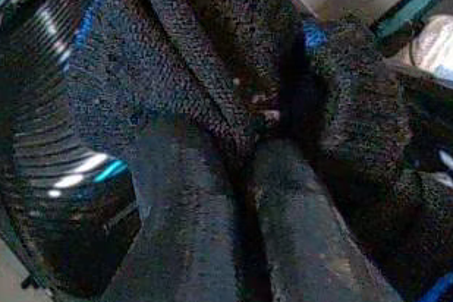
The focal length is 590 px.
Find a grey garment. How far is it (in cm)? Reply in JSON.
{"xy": [191, 34], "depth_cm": 9.9}
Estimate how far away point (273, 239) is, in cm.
6.7
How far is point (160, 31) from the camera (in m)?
0.104
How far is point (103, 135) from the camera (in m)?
0.124
